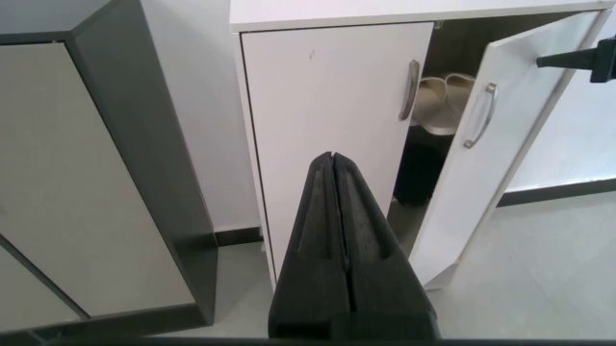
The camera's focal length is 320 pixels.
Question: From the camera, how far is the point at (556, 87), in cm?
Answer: 47.3 cm

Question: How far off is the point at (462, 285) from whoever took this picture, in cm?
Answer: 84.9 cm

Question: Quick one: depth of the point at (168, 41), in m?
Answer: 0.567 m

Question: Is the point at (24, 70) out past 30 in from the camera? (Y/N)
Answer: N

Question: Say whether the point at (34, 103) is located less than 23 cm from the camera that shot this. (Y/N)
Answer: N

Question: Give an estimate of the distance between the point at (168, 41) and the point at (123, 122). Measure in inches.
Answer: 9.1 in

